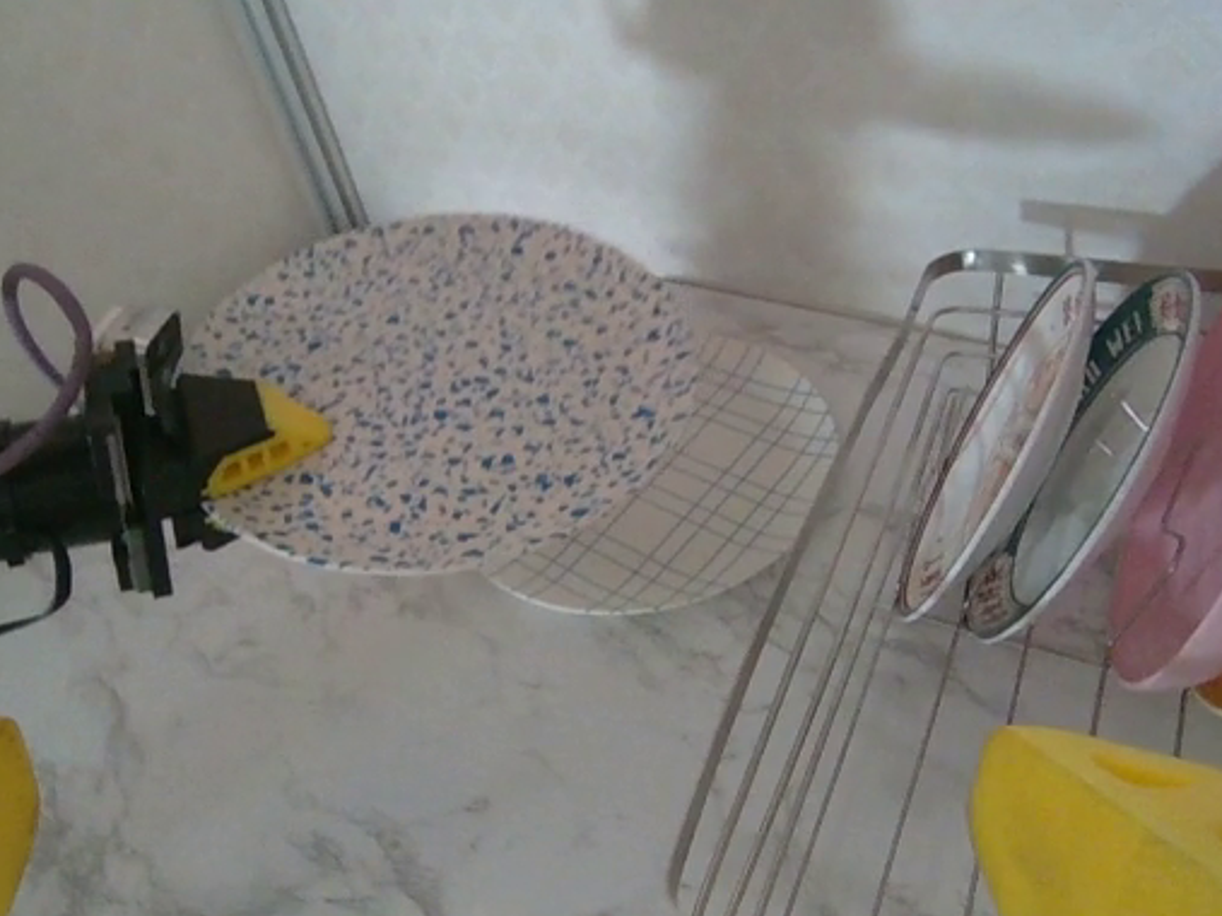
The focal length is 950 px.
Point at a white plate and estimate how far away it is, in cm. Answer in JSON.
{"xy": [987, 444], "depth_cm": 49.2}
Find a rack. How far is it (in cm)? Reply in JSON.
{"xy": [820, 854], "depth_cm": 41.5}
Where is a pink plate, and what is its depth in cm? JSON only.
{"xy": [1189, 603], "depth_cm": 33.5}
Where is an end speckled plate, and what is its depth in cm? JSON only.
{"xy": [500, 367], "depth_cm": 46.7}
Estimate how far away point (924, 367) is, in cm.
62.2
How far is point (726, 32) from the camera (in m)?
0.596
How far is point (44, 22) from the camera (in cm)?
73.2
